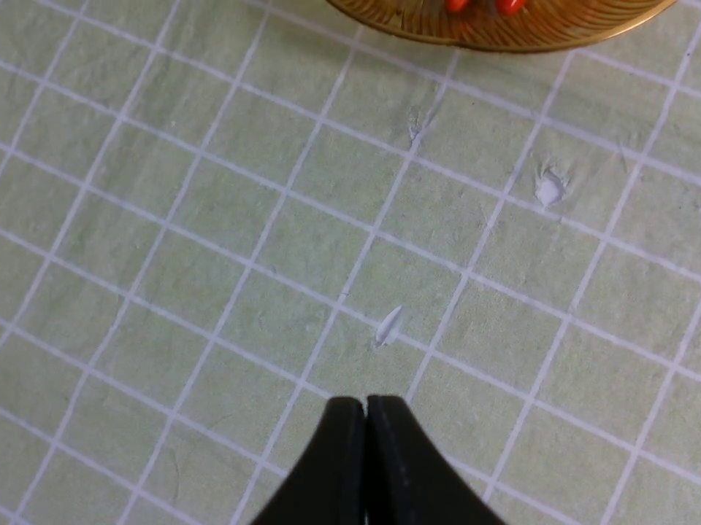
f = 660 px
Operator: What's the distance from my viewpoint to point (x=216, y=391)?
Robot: 31.7 centimetres
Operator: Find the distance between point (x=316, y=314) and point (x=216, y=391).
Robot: 6.1 centimetres
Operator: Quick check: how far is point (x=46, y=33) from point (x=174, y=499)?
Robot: 25.2 centimetres
